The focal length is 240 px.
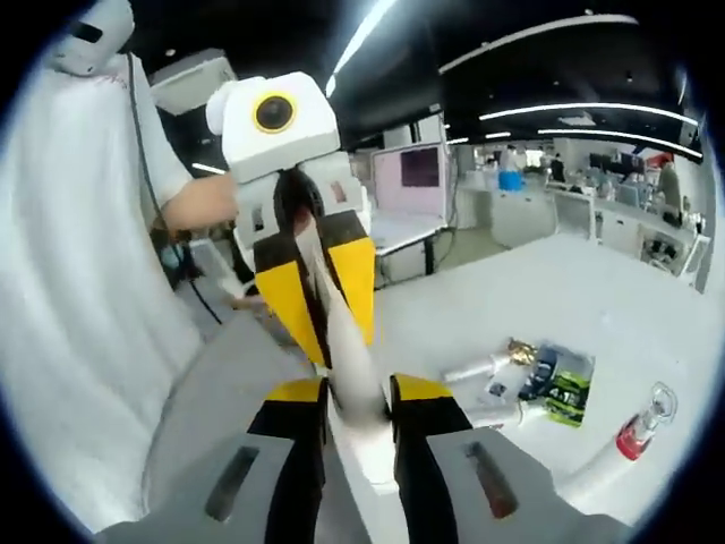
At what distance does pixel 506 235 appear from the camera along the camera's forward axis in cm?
254.9

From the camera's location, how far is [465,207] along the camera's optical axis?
3383 millimetres

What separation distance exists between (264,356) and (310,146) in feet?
0.88

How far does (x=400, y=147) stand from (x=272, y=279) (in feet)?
2.46

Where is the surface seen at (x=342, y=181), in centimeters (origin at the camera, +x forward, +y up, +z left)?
(13.9, 5.5, 1.0)

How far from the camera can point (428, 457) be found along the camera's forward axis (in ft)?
0.17

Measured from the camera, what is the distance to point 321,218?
0.404 ft

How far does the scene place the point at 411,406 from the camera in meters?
0.08

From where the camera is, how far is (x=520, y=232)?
2.33m

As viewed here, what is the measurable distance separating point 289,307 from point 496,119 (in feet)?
18.69

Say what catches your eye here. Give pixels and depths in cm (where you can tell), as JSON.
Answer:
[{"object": "red-capped bottle", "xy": [634, 435]}, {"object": "packet", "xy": [568, 396]}, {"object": "gold-capped tube", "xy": [488, 366], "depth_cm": 29.8}]

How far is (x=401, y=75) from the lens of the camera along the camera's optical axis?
44.8 centimetres

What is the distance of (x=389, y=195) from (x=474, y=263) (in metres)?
0.38

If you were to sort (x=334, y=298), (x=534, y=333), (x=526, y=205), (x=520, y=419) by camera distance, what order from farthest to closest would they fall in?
(x=526, y=205)
(x=534, y=333)
(x=520, y=419)
(x=334, y=298)

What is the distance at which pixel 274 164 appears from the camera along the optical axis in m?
0.14

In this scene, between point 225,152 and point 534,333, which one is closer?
point 225,152

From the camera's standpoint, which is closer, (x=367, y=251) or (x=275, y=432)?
(x=275, y=432)

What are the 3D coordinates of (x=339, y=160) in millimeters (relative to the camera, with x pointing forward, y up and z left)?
(152, 77, 14)
